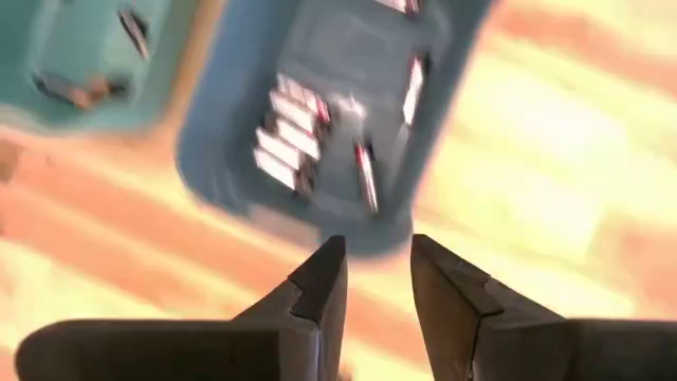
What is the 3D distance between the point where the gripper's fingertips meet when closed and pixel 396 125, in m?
0.167

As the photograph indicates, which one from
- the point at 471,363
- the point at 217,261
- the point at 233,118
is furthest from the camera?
the point at 217,261

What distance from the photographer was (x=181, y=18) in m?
0.263

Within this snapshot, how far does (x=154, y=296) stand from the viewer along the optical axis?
11.11 inches

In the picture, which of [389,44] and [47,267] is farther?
[47,267]

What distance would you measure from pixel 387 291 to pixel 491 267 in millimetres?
82

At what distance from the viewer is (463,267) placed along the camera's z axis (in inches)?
3.17

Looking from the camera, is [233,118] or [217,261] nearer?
[233,118]

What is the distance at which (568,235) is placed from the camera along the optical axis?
0.848 ft

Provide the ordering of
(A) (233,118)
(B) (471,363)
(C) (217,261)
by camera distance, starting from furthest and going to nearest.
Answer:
(C) (217,261) → (A) (233,118) → (B) (471,363)

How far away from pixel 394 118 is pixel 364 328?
0.166m

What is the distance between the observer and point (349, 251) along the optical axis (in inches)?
10.60

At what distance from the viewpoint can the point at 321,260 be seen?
0.280 feet

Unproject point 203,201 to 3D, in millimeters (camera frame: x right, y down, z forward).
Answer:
(-110, 7, 274)

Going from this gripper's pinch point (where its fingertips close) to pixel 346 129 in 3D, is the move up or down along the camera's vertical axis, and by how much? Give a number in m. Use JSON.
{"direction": "up", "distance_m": 0.067}

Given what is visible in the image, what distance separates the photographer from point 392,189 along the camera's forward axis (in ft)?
0.858

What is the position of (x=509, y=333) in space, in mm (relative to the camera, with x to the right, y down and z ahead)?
(25, 21, 51)

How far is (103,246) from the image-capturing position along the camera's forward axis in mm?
283

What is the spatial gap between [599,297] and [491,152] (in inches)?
5.43

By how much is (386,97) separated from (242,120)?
0.108 metres

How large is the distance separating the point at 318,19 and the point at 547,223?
0.762 ft

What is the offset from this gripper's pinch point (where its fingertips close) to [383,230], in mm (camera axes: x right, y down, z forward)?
(22, 10, 156)

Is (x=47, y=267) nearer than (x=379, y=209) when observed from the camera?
No

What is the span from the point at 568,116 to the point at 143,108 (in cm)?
32.9

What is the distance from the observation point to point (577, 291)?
0.852ft

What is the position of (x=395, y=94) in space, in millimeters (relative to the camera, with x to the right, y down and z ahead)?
(40, -74, 257)

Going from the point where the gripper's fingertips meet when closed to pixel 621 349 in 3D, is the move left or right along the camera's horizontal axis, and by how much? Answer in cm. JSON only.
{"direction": "right", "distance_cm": 1.8}
